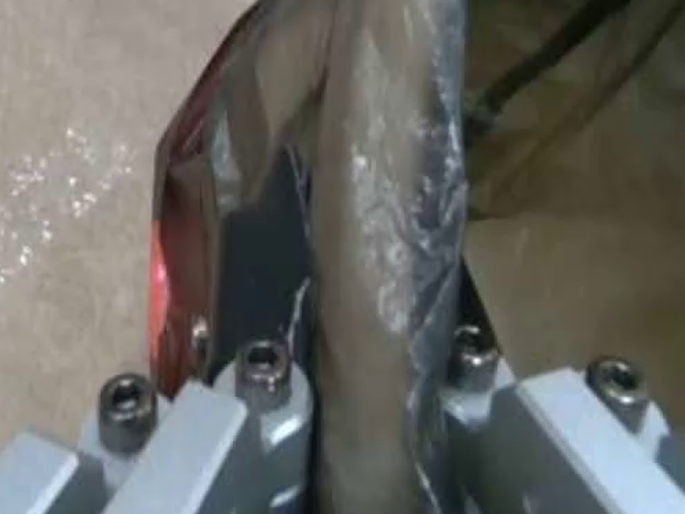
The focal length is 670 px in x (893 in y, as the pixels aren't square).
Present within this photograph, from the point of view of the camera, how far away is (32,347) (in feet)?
1.237

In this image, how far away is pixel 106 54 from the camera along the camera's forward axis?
0.466 metres

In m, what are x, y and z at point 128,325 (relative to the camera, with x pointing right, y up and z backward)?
(-0.134, -0.033, -0.415)

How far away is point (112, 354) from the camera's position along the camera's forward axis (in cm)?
40.4

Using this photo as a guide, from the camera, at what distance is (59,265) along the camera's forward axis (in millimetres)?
401

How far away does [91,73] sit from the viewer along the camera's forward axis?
45.4cm

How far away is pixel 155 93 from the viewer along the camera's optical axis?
0.479 metres

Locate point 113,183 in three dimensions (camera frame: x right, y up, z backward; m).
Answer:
(-0.154, 0.036, -0.439)

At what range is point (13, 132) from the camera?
409 mm

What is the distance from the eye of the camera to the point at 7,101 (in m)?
0.414

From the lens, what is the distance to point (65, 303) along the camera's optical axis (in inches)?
15.58

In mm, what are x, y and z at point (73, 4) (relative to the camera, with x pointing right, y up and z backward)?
(-195, 137, -463)
